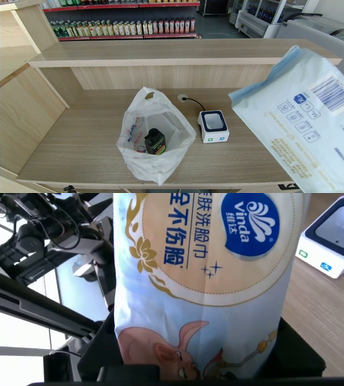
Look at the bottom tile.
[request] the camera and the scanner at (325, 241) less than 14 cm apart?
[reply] no
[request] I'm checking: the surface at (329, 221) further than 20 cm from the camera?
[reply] yes
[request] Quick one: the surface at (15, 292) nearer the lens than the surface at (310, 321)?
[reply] yes
